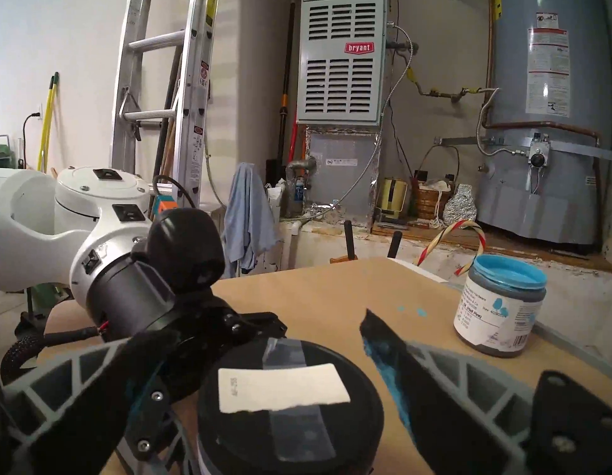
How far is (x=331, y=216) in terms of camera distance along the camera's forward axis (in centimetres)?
153.8

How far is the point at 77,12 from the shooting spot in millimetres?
1494

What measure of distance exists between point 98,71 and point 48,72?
0.548m

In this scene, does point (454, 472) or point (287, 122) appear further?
point (287, 122)

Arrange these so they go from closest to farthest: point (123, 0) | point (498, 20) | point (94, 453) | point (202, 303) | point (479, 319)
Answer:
point (94, 453) < point (202, 303) < point (479, 319) < point (498, 20) < point (123, 0)

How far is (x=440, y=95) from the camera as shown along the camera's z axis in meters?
1.710

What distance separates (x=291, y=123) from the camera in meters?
1.791

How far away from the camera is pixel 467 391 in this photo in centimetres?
7.1

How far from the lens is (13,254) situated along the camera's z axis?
16.9 cm

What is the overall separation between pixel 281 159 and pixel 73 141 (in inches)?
54.10

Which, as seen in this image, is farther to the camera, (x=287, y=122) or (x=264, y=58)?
(x=287, y=122)

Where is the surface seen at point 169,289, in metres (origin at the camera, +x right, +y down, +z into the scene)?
(-0.072, 0.027, 0.153)

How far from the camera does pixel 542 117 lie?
1.186 meters

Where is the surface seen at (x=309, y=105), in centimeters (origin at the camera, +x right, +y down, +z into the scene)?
(2.3, -57.2, 131.7)

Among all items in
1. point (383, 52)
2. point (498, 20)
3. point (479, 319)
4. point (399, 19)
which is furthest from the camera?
point (399, 19)

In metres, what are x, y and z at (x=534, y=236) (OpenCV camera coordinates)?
(0.978, -0.011, 1.262)

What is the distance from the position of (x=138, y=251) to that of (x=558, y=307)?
1.603 metres

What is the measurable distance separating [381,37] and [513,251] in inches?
39.66

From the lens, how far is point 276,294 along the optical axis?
1.170 feet

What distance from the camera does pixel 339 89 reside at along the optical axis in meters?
1.268

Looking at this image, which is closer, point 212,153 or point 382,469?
point 382,469

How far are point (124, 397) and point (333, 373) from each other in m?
0.068

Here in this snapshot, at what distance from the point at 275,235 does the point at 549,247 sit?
3.990 ft
